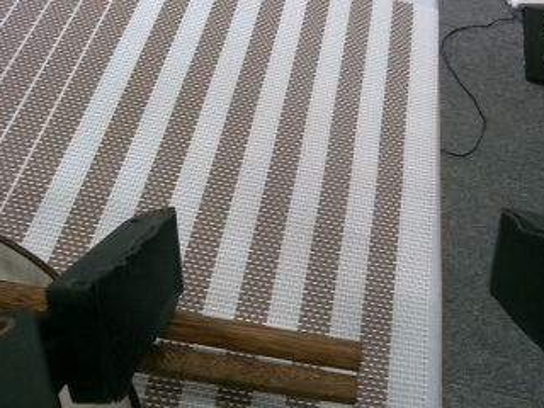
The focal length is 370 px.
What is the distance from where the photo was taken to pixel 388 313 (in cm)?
13.4

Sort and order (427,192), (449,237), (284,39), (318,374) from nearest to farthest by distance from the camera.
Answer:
(318,374) → (427,192) → (284,39) → (449,237)

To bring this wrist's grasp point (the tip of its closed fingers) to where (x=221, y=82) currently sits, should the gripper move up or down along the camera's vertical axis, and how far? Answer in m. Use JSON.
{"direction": "up", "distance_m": 0.061}

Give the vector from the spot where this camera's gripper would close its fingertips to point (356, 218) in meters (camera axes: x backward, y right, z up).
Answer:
(-0.036, 0.016, 0.000)

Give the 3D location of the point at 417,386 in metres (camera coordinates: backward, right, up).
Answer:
(-0.125, 0.051, -0.064)

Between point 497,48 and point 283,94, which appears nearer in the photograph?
point 283,94

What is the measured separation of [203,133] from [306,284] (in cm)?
7.6

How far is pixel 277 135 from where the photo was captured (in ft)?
0.53

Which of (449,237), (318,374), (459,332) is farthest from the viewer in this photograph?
(449,237)

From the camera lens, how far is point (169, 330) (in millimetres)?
88

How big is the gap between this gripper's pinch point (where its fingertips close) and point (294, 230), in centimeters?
3.5

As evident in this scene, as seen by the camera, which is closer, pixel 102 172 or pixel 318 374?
pixel 318 374

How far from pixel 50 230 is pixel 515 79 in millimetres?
1245

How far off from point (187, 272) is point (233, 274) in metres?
0.02

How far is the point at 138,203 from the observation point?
145mm

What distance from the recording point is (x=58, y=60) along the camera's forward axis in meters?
0.17

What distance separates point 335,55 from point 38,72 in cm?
13.2

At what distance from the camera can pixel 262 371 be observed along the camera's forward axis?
97mm

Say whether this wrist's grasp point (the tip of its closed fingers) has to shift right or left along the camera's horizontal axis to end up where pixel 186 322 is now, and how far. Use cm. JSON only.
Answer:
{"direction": "left", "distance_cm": 3.8}

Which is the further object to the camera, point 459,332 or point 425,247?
point 459,332

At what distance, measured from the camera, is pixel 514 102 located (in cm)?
98.9

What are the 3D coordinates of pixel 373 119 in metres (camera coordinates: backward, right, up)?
(-0.166, 0.047, 0.039)

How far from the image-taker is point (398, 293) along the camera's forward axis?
13.7 centimetres

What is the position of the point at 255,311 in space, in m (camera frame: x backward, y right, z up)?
(-0.132, -0.005, -0.038)

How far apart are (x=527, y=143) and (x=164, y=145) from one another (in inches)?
42.72

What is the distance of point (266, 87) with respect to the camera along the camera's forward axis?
169mm

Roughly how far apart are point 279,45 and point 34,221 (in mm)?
129
